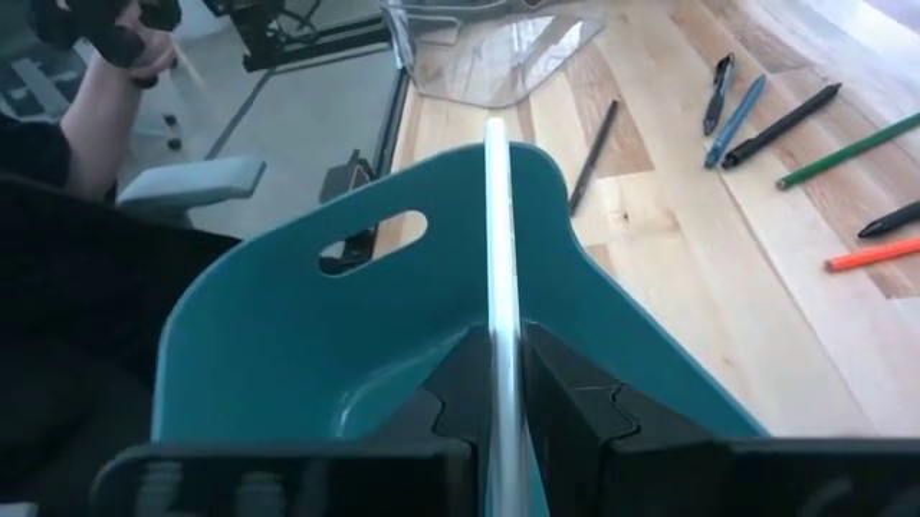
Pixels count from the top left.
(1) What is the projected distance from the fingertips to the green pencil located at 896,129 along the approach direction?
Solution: Looks like 26.1 cm.
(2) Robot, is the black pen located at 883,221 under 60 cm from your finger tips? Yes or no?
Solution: yes
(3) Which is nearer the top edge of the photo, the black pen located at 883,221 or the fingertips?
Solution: The black pen located at 883,221 is closer to the top edge than the fingertips.
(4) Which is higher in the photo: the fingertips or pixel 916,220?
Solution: In the photo, pixel 916,220 appears higher than the fingertips.
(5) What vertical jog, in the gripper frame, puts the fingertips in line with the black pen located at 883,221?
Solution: The gripper should go 2.4 cm down.
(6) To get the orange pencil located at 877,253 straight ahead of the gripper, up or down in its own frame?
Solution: Shift down.
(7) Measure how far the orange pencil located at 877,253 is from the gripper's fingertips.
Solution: It's 29.0 cm.
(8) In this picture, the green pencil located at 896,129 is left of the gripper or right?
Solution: Hmm, right.
